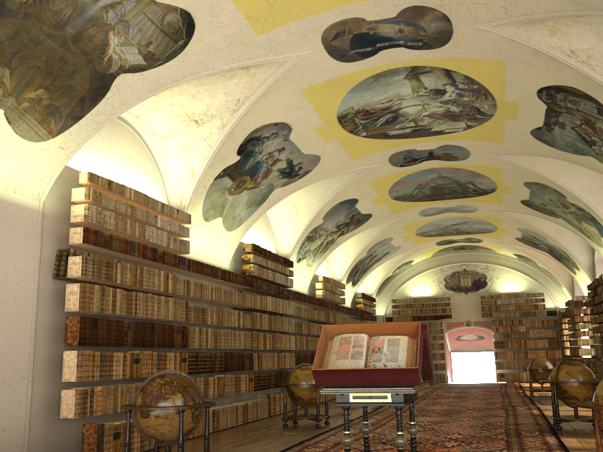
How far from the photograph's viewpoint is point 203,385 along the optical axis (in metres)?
14.5

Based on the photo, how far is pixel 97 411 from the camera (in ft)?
35.2

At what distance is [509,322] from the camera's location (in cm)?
3568

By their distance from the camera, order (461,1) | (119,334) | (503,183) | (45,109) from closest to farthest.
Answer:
(45,109) < (461,1) < (119,334) < (503,183)

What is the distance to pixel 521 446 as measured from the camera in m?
10.9

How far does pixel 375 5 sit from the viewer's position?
11.1 meters

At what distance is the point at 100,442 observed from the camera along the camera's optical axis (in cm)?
1000

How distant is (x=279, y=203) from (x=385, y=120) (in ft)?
19.5

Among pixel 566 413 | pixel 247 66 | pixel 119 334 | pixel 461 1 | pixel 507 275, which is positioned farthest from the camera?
pixel 507 275

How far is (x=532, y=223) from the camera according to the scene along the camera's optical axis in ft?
86.9

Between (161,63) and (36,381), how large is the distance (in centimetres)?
563

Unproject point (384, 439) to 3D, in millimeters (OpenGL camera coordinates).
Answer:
(1574, -4038, -12173)

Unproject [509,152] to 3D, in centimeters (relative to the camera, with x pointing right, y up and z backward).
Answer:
(589, 209, -1821)

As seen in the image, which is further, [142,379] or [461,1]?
[142,379]

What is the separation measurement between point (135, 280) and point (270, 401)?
22.6ft

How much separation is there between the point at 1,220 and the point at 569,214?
1820 cm

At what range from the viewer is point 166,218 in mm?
13873

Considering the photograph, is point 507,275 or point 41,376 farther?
point 507,275

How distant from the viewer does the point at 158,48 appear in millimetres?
10558

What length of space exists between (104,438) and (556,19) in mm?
10056

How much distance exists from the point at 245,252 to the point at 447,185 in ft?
27.5

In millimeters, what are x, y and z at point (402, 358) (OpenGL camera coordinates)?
(1163, -1531, -7435)

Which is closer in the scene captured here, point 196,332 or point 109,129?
point 109,129
